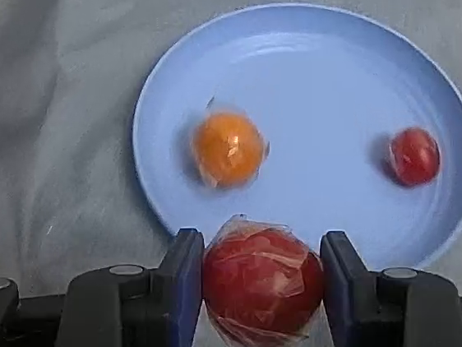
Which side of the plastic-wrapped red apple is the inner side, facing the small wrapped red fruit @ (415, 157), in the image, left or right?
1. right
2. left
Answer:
1
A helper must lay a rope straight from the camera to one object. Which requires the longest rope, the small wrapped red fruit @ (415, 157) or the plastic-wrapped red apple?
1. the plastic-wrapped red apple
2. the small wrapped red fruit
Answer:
2
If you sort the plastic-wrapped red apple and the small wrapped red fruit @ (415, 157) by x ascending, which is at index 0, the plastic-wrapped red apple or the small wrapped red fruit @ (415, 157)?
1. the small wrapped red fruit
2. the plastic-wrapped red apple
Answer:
2
